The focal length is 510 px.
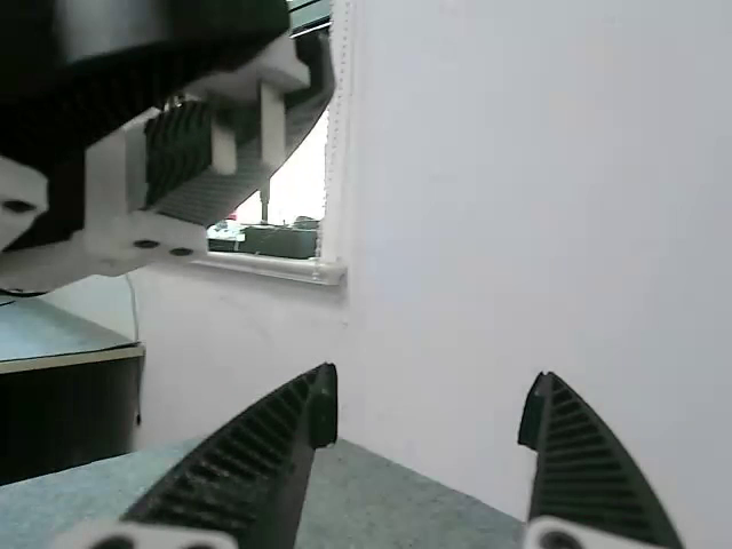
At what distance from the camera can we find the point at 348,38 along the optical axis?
2.571 feet

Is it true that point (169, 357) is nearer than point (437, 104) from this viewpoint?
No

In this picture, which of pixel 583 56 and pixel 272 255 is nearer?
pixel 583 56

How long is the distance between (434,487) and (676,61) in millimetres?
566

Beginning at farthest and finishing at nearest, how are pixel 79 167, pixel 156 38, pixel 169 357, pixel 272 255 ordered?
pixel 169 357 > pixel 272 255 > pixel 79 167 > pixel 156 38

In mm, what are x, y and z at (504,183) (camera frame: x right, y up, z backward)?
(151, 109, -608)

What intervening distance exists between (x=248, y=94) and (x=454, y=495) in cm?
66.8

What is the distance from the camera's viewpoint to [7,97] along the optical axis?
84 mm

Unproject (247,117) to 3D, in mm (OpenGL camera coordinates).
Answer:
(-26, 32, -103)

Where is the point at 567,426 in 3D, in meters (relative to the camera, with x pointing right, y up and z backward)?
(0.037, -0.029, -0.101)

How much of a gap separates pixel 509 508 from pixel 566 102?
0.47m

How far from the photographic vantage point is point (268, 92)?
0.315ft

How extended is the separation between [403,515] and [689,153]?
1.632 ft

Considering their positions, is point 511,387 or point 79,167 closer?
point 79,167

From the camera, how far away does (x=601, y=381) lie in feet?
1.77

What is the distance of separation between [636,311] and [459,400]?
0.798 ft

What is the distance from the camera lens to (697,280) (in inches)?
18.92

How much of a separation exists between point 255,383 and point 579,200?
661 millimetres

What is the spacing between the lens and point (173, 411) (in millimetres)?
1182

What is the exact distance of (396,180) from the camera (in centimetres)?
71.8

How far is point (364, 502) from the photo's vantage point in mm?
642

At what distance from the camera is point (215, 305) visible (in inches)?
41.22

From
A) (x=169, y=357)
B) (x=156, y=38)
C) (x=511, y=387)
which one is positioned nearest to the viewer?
(x=156, y=38)
